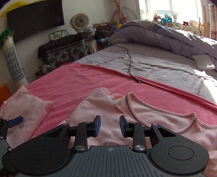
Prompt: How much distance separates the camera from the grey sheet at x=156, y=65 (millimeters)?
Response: 443 millimeters

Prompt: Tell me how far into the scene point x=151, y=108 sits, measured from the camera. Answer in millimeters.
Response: 235 millimeters

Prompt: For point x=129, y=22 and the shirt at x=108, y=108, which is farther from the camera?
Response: point x=129, y=22

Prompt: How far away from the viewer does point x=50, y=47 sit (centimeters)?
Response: 105.7 centimeters

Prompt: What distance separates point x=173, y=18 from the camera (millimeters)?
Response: 1718 millimeters

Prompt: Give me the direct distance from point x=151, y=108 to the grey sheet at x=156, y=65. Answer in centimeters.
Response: 29.6 centimeters

